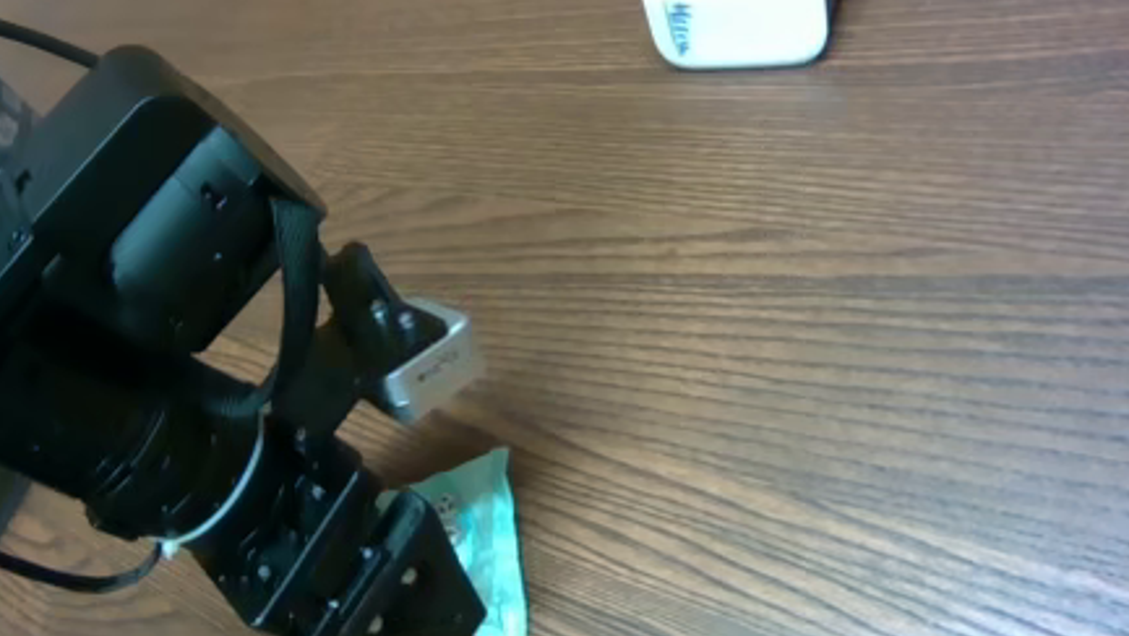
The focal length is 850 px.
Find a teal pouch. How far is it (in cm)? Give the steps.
Position in the image: (468, 493)
Endpoints: (459, 468), (526, 626)
Apparent size = √((526 - 459)² + (626 - 468)²) = 172 px
Actual size ≈ 8.3 cm
Distance from the camera = focal length · actual size / apparent size = 850 · 8.3 / 172 = 41.0 cm
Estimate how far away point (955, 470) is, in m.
0.316
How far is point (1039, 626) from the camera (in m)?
0.284
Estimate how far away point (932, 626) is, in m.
0.299
